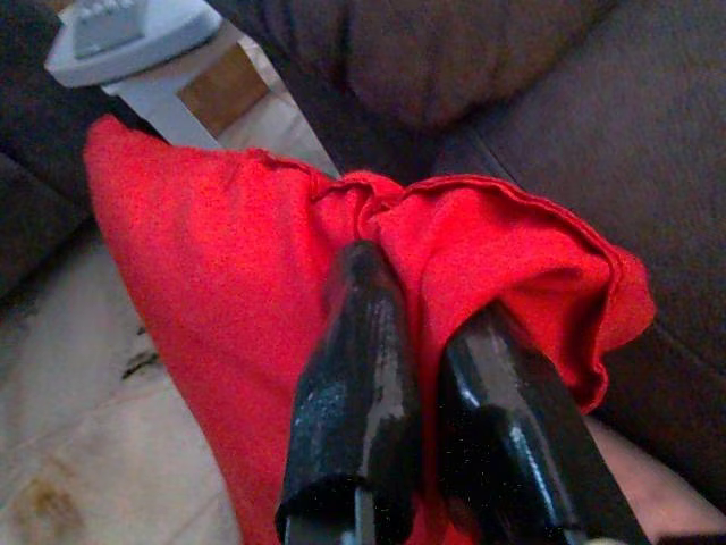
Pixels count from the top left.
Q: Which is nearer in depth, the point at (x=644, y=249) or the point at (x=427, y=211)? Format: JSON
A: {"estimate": "point at (x=427, y=211)"}
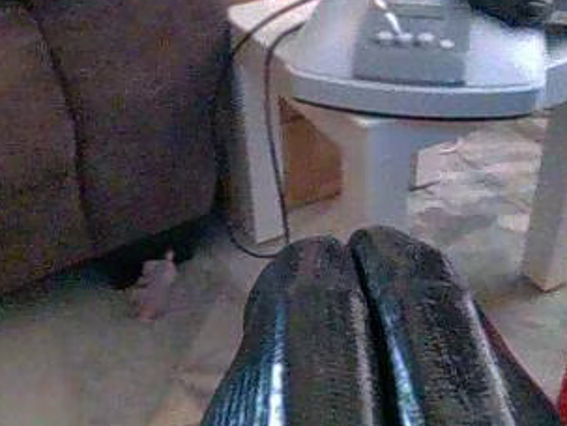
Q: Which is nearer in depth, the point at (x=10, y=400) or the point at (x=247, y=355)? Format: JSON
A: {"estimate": "point at (x=247, y=355)"}
